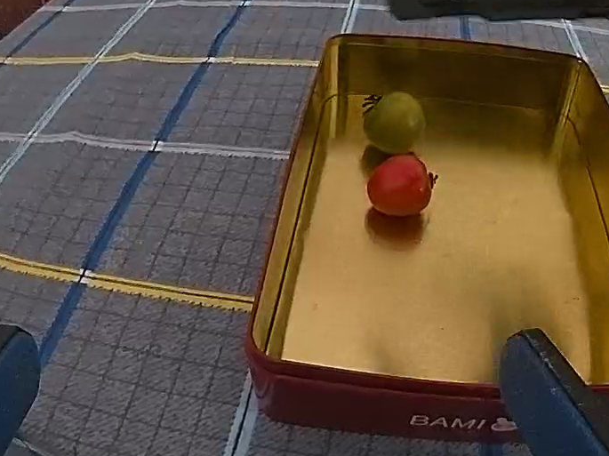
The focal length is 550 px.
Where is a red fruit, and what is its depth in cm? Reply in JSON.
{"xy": [399, 186], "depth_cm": 27.3}
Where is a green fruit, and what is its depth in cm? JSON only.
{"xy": [395, 119], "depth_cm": 31.8}
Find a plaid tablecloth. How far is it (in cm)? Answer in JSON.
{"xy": [106, 137], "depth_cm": 36.4}
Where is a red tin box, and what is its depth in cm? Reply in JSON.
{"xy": [452, 410], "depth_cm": 17.6}
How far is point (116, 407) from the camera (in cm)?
21.7
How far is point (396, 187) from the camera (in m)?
0.274
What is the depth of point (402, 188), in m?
0.273
